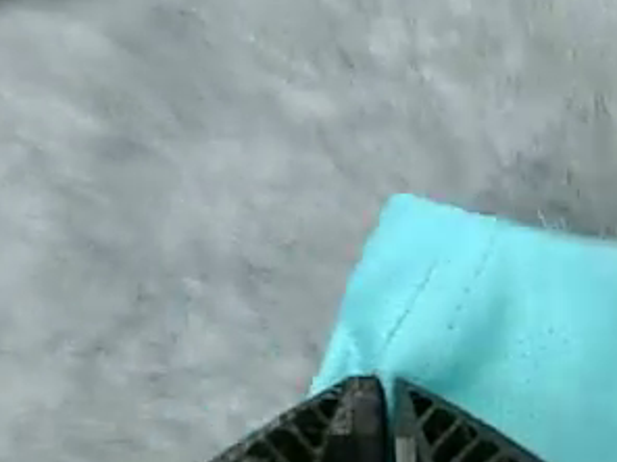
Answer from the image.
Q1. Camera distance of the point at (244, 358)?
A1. 0.174m from the camera.

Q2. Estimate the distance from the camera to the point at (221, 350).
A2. I'd say 0.174m.

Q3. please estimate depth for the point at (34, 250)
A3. Roughly 0.179m.

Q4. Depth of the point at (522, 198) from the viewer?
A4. I'd say 0.181m.

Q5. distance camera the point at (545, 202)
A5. Around 0.181m.

